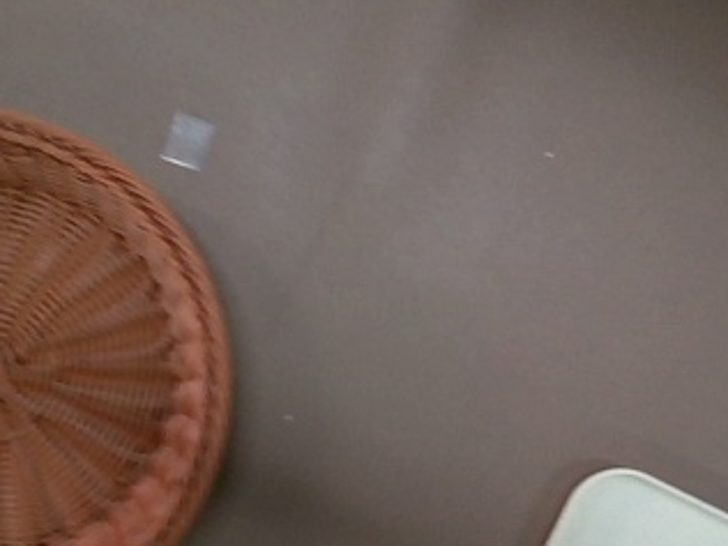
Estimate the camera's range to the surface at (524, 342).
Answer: 540 millimetres
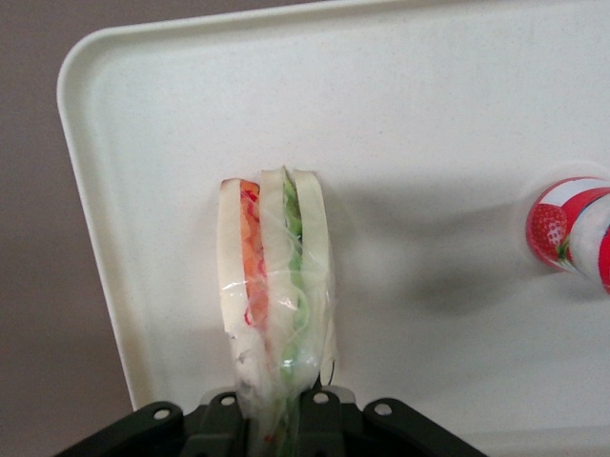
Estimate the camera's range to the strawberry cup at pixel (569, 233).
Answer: 168 millimetres
